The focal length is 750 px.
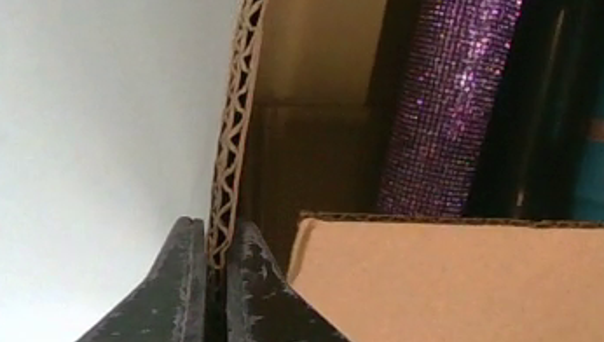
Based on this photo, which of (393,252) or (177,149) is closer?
(393,252)

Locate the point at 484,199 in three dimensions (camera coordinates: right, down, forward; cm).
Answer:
(6.3, 1.0, 27.2)

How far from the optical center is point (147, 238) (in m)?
0.333

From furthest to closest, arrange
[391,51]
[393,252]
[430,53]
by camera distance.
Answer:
[391,51] → [430,53] → [393,252]

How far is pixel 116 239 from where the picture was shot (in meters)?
0.329

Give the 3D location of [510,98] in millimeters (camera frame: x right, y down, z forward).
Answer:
(71, -25, 266)

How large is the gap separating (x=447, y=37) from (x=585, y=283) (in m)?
0.092

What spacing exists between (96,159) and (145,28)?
0.199ft

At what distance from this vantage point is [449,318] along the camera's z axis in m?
0.185

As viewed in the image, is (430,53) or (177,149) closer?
(430,53)

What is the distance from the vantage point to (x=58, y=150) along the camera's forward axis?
31.6 cm

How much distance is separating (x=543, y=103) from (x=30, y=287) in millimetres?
223

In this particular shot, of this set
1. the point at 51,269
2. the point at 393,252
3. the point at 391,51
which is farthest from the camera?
the point at 51,269

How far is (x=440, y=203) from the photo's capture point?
25.8 cm

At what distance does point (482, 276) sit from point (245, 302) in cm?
9.6

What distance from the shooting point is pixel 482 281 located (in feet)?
0.599

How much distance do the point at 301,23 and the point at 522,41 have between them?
7.5 centimetres

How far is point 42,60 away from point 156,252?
0.098 metres

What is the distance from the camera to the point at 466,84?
0.248m

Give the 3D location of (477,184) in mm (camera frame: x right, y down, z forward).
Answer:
(60, 4, 271)

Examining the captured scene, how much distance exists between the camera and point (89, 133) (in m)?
0.318

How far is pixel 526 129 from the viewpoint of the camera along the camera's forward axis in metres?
0.264

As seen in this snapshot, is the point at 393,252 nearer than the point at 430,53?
Yes
